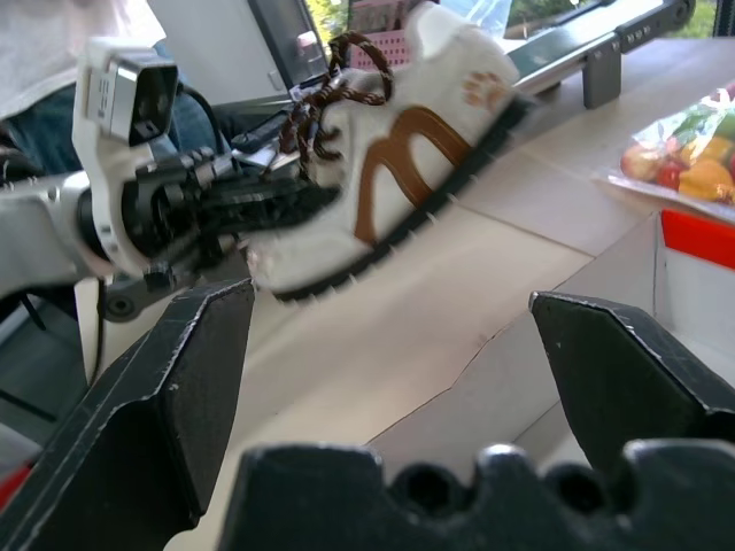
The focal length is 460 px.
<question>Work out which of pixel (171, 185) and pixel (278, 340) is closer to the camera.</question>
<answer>pixel (171, 185)</answer>
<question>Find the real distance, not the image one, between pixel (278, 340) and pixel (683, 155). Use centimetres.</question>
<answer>33.2</answer>
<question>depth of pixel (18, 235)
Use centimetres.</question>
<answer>24.9</answer>
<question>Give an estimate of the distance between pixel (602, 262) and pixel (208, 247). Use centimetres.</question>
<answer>21.1</answer>
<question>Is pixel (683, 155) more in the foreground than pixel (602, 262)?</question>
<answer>no</answer>
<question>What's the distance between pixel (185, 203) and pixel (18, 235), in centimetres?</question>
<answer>10.2</answer>
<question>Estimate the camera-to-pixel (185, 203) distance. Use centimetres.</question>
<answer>23.4</answer>
